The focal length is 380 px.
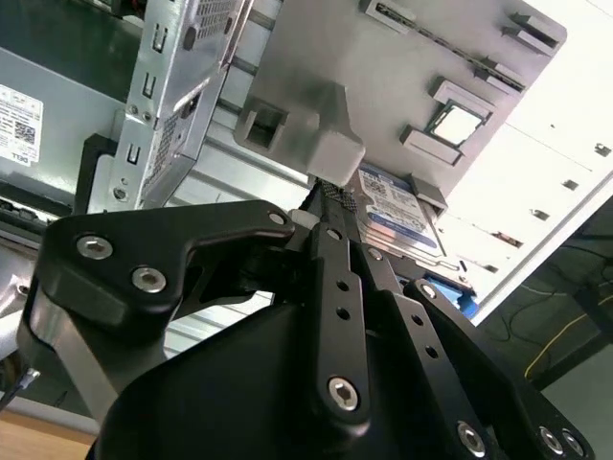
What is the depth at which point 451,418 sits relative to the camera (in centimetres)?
6.7

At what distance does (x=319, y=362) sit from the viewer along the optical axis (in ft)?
0.22

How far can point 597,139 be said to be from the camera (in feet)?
1.16

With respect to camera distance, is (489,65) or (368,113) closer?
(489,65)

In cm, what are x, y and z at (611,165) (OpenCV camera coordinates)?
(29.9, -6.1, 36.6)

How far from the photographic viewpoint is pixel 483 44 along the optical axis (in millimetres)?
306

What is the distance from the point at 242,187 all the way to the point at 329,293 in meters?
0.32

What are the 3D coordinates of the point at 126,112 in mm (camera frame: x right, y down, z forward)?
(-87, -57, 185)

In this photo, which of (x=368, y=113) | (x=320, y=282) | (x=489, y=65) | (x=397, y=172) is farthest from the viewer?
(x=397, y=172)

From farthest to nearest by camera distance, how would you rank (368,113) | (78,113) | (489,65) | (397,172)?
1. (397,172)
2. (368,113)
3. (489,65)
4. (78,113)

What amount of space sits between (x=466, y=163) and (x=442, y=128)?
0.05 meters

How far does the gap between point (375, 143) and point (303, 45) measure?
107 mm

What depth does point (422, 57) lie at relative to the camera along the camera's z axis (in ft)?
1.03

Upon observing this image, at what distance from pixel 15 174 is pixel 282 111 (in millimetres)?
204

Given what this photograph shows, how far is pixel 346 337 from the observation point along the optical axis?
0.251 feet

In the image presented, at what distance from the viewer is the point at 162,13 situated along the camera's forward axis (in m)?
0.16

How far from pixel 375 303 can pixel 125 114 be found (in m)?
0.15

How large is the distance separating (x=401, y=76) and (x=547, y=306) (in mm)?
1592

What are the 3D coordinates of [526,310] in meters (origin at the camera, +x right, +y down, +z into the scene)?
(0.921, 0.340, 1.566)

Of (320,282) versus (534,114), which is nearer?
(320,282)

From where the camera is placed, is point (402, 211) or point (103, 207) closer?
point (103, 207)

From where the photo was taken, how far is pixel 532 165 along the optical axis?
370 mm

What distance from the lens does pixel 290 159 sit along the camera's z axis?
371 mm
